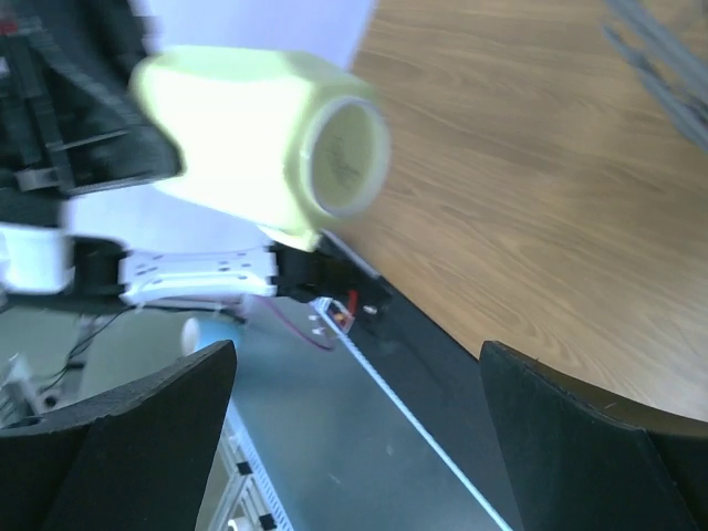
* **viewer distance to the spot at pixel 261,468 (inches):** 33.2
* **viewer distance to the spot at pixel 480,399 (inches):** 20.0
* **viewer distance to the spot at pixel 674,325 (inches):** 14.9
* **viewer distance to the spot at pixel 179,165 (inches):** 7.5
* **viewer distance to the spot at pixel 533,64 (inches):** 20.2
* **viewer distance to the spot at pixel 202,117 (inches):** 6.8
